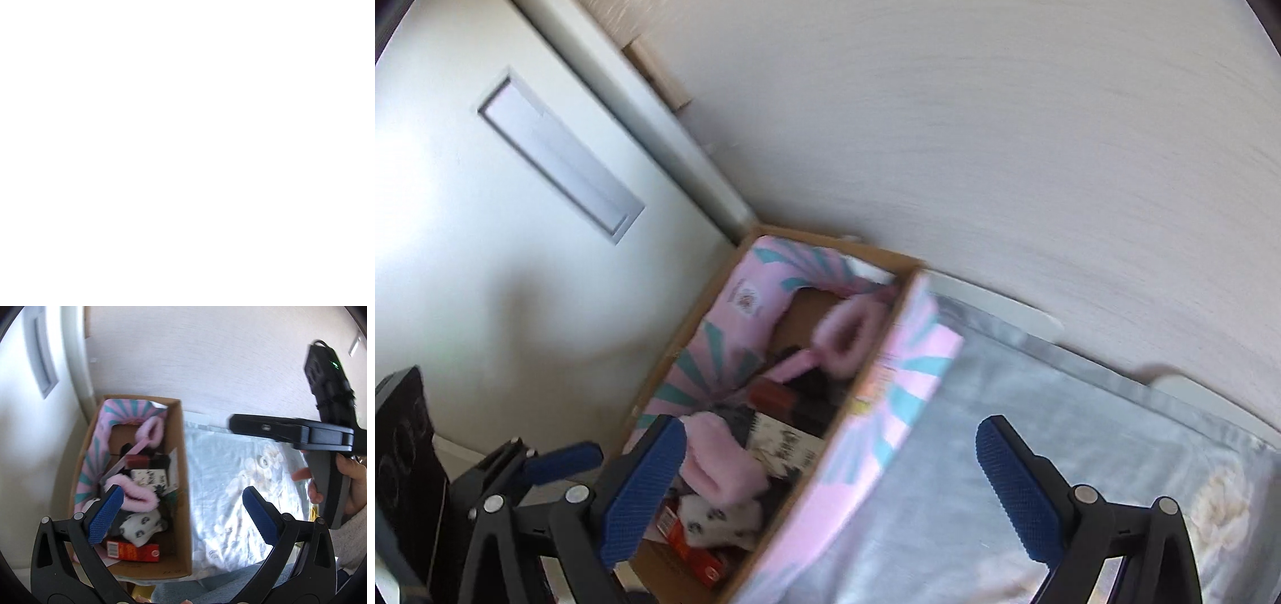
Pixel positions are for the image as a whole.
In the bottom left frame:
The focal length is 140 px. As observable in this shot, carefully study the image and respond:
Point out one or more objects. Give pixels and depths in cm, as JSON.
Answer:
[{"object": "black-and-white card", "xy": [151, 480], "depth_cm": 24.2}, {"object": "red carton", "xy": [135, 552], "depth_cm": 18.8}, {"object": "open cardboard box", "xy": [184, 453], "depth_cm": 22.9}]

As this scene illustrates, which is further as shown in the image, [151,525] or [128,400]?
[128,400]

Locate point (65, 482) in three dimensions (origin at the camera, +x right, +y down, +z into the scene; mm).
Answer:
(-242, 66, 210)

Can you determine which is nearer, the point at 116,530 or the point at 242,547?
the point at 116,530

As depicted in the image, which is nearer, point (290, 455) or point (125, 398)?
point (125, 398)

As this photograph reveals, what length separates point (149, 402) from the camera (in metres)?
0.281

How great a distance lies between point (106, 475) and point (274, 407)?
464mm

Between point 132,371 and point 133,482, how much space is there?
0.744ft

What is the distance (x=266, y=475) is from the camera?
374mm

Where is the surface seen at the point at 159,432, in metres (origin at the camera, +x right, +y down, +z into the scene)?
(-0.050, -0.038, 0.297)

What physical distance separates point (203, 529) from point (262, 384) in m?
0.363

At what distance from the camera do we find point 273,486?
0.360 metres

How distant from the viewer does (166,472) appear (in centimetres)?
26.6

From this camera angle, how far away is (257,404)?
0.336 m

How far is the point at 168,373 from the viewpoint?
270 mm

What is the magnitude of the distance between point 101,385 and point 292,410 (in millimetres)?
549

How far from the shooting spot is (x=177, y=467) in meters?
0.242

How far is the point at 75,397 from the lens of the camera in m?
0.240
